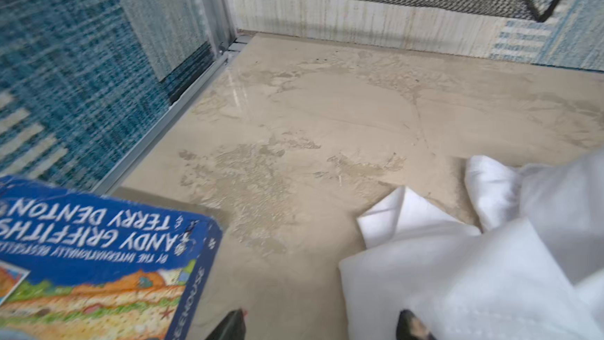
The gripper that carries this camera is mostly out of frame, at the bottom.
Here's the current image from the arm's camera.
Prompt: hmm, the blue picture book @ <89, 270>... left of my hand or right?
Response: Left, no doubt.

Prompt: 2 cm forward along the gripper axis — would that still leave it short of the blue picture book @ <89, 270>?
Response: yes

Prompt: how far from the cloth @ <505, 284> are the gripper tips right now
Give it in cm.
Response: roughly 7.4 cm

